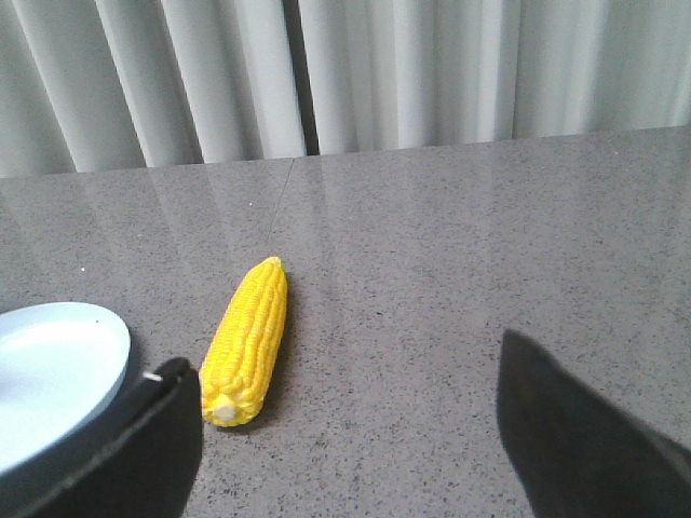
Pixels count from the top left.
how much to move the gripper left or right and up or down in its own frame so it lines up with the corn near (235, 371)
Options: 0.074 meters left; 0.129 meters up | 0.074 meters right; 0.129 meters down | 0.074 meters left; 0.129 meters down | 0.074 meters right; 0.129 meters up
0.074 meters left; 0.129 meters down
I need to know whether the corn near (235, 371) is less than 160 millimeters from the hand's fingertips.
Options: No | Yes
No
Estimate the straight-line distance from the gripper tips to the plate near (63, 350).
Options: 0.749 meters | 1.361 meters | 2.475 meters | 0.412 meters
0.412 meters
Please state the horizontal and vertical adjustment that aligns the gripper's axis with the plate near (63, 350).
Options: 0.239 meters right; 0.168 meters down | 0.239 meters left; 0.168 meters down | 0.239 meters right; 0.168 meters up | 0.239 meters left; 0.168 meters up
0.239 meters left; 0.168 meters down
